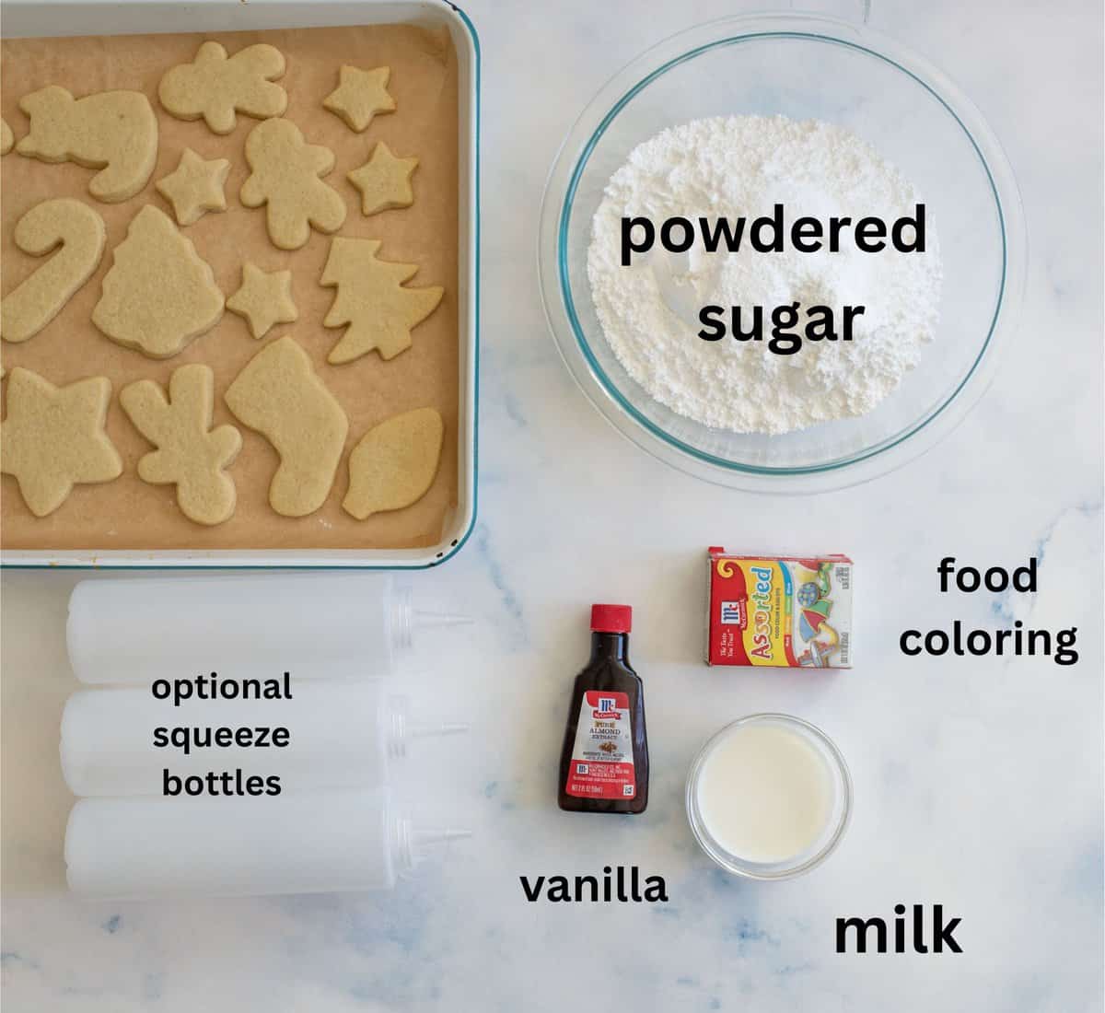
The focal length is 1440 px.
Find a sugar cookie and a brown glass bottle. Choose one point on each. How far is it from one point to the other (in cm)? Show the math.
Sugar cookie: at (292, 424), depth ≈ 79.1 cm
Brown glass bottle: at (606, 725), depth ≈ 79.0 cm
Gap across the image ≈ 23.8 cm
Depth gap = 79.1 − 79.0 = 0.1 cm
Straight-line distance = √(gap across the image² + depth gap²) = √(23.8² + 0.1²) = 23.8 cm
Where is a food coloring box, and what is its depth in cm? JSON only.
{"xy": [779, 611], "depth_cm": 79.0}
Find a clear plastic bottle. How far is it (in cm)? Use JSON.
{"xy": [241, 844], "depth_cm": 77.1}
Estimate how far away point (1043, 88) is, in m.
0.82
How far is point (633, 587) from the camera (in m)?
0.81
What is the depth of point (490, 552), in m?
0.81
